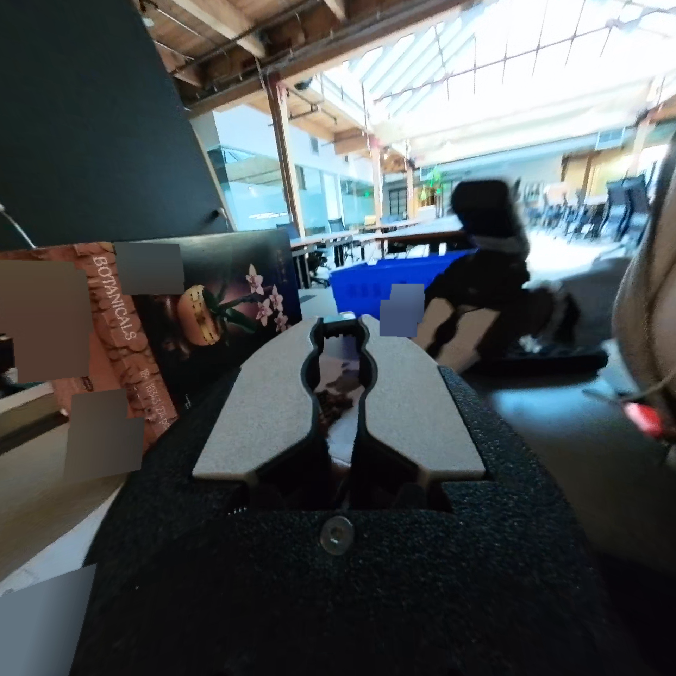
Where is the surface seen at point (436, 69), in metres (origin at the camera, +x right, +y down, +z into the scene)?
(1.636, -4.457, 4.715)

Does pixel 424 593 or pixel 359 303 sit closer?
pixel 424 593

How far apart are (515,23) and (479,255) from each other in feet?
18.776

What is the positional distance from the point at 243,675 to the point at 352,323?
0.105 m

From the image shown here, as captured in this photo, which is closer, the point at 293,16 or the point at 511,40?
the point at 293,16

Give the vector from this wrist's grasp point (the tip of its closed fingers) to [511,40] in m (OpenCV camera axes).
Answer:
(2.436, -4.169, 3.841)

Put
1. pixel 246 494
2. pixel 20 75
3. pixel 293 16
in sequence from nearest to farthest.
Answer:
pixel 246 494 → pixel 20 75 → pixel 293 16

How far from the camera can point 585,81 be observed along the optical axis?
4354 millimetres

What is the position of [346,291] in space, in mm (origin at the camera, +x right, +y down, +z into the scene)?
(15, -86, 524)

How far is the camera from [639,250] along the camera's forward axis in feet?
0.598

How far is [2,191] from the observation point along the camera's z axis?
9.93 inches

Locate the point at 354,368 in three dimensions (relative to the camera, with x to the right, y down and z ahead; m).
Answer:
(0.022, 0.041, 0.390)

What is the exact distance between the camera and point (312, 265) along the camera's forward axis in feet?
12.733

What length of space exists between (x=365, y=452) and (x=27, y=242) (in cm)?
36.6

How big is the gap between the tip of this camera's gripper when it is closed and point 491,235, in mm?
182

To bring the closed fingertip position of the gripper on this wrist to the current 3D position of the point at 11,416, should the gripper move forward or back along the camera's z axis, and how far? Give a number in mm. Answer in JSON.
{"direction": "forward", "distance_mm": 225}

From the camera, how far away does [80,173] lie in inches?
11.97

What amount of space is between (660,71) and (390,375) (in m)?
7.204

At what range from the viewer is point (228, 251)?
31.6 cm

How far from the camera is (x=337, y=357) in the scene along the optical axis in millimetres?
426

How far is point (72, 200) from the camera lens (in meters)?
0.294

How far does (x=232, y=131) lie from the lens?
4.545 meters

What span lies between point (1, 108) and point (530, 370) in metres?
0.586

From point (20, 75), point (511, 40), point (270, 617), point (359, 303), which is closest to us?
point (270, 617)

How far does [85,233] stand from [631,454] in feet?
1.733

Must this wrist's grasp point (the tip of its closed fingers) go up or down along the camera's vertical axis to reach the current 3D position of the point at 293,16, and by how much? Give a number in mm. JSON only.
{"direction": "up", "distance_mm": 3856}

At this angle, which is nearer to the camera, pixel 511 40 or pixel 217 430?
pixel 217 430
